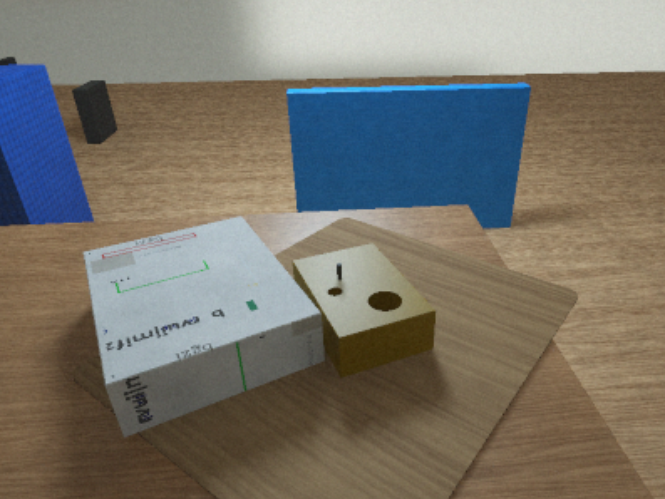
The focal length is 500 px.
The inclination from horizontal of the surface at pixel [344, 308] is 0 degrees.
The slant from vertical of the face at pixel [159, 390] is 0 degrees.
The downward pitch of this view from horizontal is 29 degrees.
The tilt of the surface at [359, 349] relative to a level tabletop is 90 degrees.
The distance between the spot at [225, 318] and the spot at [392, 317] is 12cm.
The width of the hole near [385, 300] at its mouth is 3cm.
